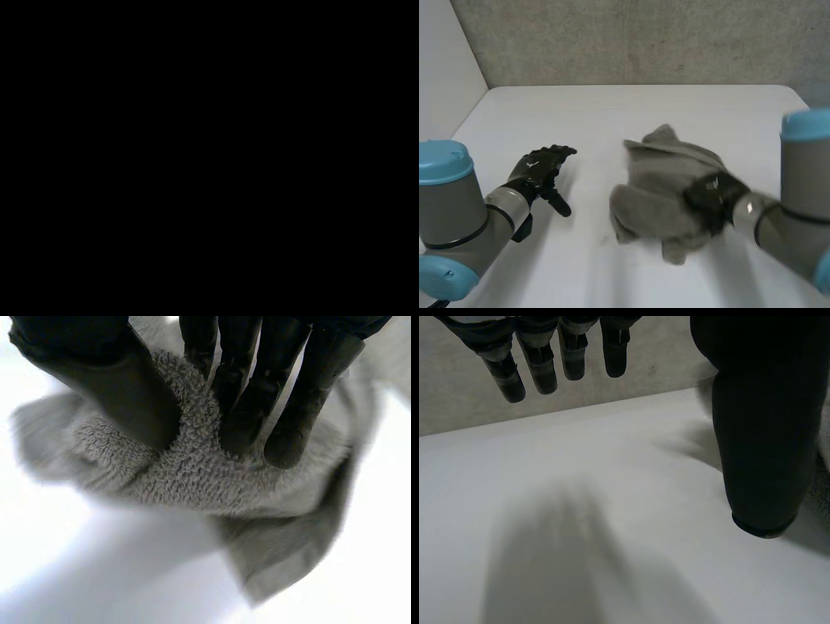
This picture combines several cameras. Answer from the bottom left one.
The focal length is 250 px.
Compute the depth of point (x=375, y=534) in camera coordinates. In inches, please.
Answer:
Roughly 10.8 inches.
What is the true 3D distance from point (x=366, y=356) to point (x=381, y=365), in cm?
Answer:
Roughly 4.1 centimeters.
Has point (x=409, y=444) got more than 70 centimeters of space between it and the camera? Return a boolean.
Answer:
False
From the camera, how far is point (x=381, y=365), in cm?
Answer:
Roughly 58.8 centimeters.
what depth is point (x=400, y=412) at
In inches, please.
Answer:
Roughly 21.4 inches.
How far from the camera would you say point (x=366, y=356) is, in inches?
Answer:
Roughly 23.7 inches.
